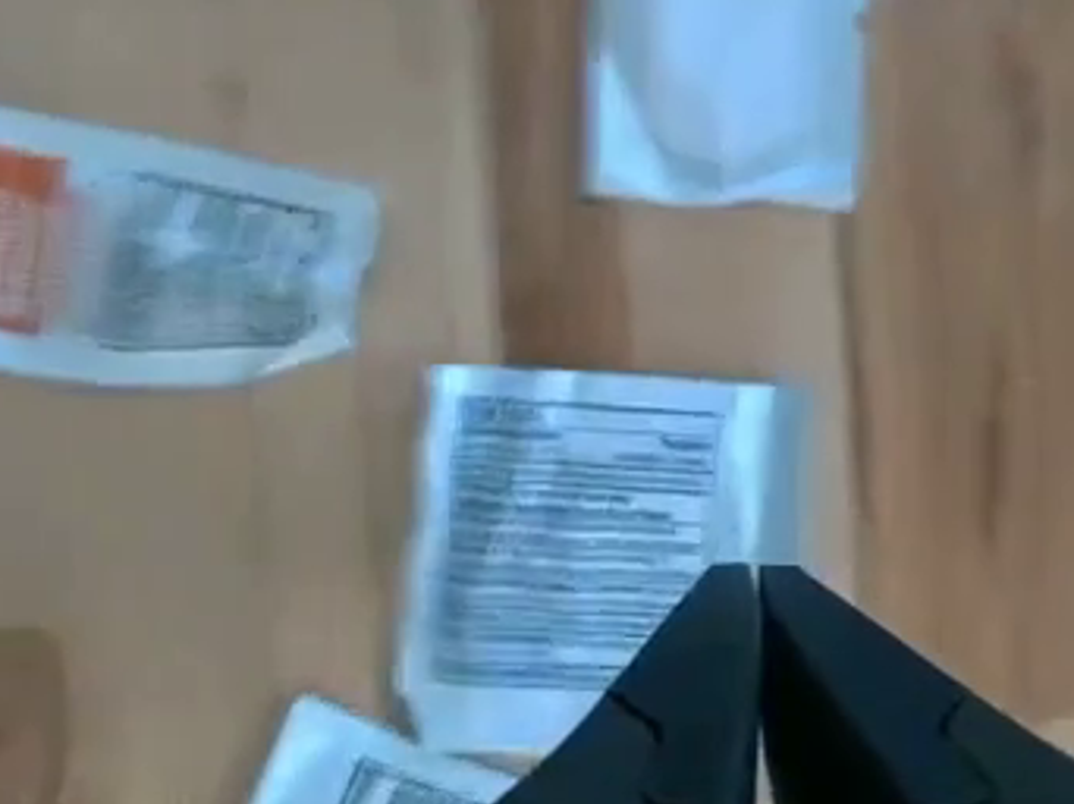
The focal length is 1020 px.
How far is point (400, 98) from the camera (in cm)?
12.6
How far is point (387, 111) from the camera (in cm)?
12.5
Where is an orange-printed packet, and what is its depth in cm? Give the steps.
Position in the image: (102, 233)
Edges: (74, 382), (120, 132)
Apparent size = sqrt((120 - 74)^2 + (382 - 132)^2) = 254 px
Real size ≈ 3.1 cm
Distance = focal length * real size / apparent size = 1020 * 3.1 / 254 = 12.4 cm
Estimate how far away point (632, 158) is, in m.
0.128
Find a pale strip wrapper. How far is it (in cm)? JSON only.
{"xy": [726, 20], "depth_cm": 12.8}
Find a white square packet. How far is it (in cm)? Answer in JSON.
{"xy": [585, 541], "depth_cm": 13.1}
